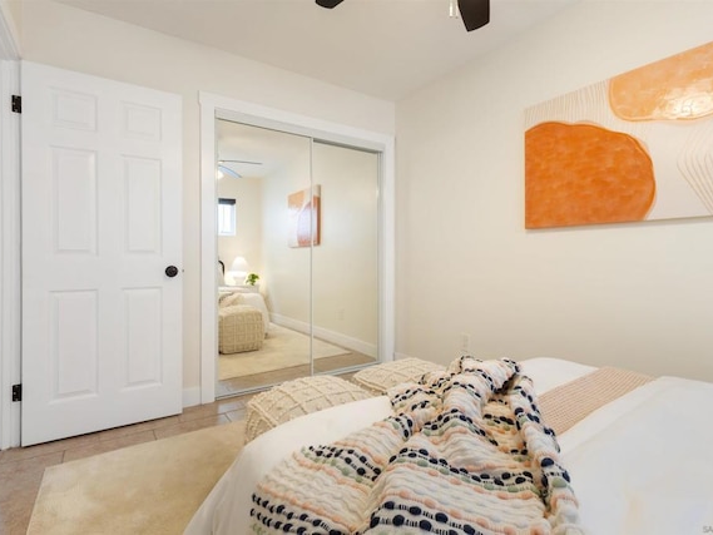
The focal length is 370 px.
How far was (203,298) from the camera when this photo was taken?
2650 millimetres

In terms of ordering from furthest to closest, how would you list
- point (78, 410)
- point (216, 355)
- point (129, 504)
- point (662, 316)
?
point (216, 355), point (78, 410), point (662, 316), point (129, 504)

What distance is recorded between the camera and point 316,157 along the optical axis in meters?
3.23

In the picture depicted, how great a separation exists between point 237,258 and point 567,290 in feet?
7.74

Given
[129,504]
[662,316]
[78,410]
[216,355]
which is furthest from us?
[216,355]

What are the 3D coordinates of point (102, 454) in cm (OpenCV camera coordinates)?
(-131, 96, 196)

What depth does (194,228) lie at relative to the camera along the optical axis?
103 inches

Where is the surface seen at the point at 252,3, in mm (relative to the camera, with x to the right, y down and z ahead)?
(-615, -1568, 2236)

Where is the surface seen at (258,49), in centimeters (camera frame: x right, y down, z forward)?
(-70, -157, 271)

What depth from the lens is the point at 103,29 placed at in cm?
235

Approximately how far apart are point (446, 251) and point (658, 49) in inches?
67.8

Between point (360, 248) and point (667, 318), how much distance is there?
2.33 m

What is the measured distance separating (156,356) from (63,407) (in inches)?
20.1

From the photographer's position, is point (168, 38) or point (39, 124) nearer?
point (39, 124)

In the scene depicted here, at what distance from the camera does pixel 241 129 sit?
287 cm

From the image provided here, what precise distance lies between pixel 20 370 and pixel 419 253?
278 centimetres

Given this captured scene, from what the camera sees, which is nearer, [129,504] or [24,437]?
[129,504]

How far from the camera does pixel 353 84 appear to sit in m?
3.23

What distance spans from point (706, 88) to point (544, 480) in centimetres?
200

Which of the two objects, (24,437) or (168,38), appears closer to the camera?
(24,437)

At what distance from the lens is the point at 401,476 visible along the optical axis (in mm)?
611

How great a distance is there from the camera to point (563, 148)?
7.20 feet

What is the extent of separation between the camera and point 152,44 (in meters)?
2.50
